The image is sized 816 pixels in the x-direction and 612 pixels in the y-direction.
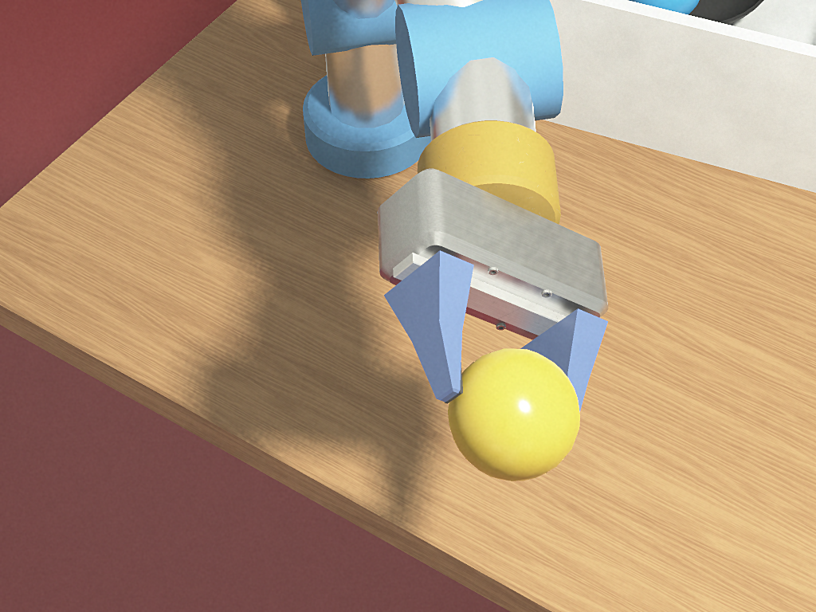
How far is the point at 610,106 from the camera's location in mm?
1191

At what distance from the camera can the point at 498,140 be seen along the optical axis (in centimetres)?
81.1

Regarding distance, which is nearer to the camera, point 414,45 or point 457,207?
point 457,207

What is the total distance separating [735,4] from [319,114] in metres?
0.356

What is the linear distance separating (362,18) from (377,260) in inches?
6.60

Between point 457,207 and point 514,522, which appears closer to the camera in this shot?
point 457,207

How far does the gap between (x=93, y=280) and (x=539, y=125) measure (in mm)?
350

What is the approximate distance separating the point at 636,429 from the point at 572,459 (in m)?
0.047

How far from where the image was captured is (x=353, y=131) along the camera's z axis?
117.3 cm

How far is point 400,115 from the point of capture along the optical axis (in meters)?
1.182

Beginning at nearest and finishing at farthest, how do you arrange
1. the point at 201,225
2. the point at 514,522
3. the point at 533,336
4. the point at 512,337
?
1. the point at 533,336
2. the point at 514,522
3. the point at 512,337
4. the point at 201,225

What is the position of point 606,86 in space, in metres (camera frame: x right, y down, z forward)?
(0.144, -0.159, 1.178)

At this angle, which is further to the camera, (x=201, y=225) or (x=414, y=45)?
(x=201, y=225)

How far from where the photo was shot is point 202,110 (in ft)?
4.079

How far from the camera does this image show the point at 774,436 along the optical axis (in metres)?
1.031

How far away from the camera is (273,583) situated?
200.3 centimetres

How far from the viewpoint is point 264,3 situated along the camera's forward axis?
4.349 feet

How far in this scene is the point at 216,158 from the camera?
1.208m

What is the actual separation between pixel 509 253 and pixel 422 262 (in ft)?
0.151

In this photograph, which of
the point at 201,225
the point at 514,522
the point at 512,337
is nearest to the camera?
the point at 514,522

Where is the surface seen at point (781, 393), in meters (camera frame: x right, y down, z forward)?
(0.241, 0.056, 1.053)

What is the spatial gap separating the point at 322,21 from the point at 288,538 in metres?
1.078

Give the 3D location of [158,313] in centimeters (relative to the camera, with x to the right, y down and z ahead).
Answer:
(-16.9, 0.5, 111.0)
